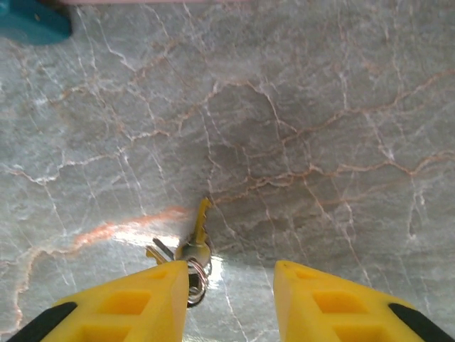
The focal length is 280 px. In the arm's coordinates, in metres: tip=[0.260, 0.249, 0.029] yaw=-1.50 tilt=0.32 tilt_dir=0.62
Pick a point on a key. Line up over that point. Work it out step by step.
Key: pixel (201, 223)
Going straight down, the gripper lands at: (237, 252)
Gap right in the picture: about -0.014 m
Gap up in the picture: about 0.011 m
Picture right, in the arm's axes = (cos(yaw), sin(yaw)) = (cos(-1.50), sin(-1.50)) = (0.071, -0.997)
Picture up, in the arm's axes = (-sin(yaw), cos(yaw)) = (0.997, 0.071)
Move = gap right * picture right + gap up * picture up = -0.014 * (0.071, -0.997) + 0.011 * (0.997, 0.071) = (0.010, 0.015) m
New position = tip + move = (0.260, 0.249) + (0.010, 0.015) = (0.270, 0.264) m
Distance to move = sqrt(0.010^2 + 0.015^2) = 0.018 m
Lined up before the move (within 0.02 m)? 0.018 < 0.02, so yes
